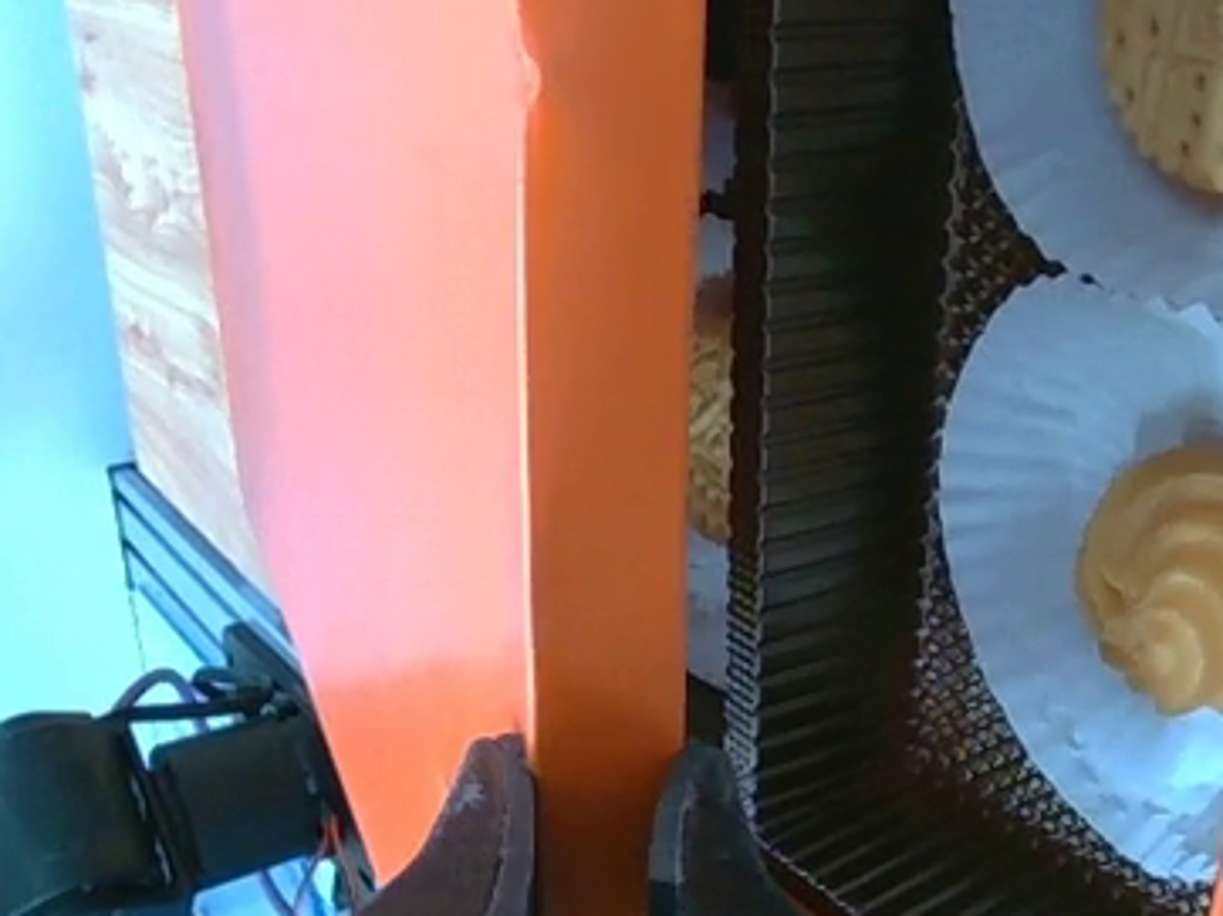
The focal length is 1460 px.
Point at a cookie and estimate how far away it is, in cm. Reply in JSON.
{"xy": [1180, 545], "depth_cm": 21.7}
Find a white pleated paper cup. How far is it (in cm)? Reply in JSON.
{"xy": [1103, 376], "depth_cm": 22.1}
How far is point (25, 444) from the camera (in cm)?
80.1
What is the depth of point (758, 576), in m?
0.265
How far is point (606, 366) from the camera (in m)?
0.110
